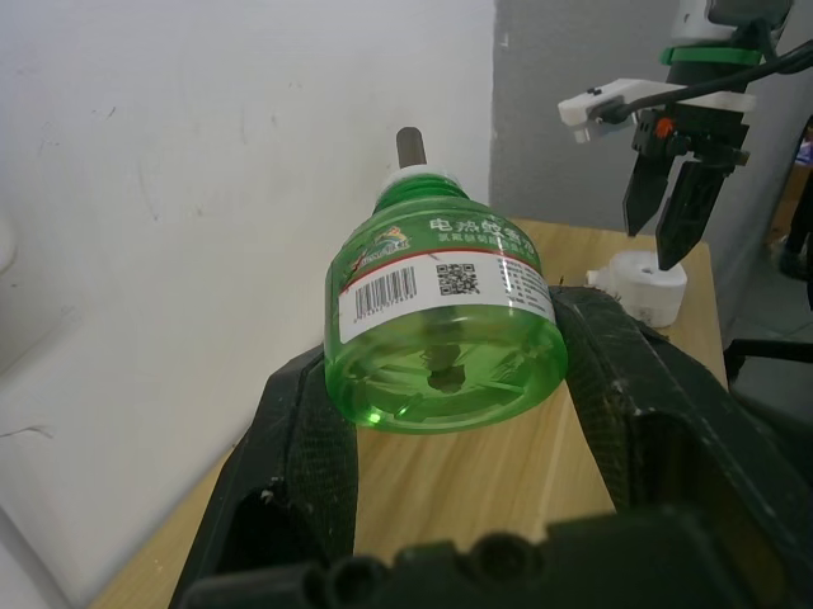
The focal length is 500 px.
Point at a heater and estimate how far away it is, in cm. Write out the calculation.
Location: (644, 281)
Edge pixels: (606, 266), (681, 303)
Size in pixels = √((681 - 606)² + (303 - 266)²) = 84 px
True size ≈ 6.3 cm
Distance = focal length · true size / size in pixels = 500 · 6.3 / 84 = 37.5 cm
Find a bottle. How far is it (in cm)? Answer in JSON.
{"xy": [443, 324], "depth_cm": 7.5}
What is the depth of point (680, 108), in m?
0.283
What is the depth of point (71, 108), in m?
0.224
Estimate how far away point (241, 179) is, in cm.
32.3
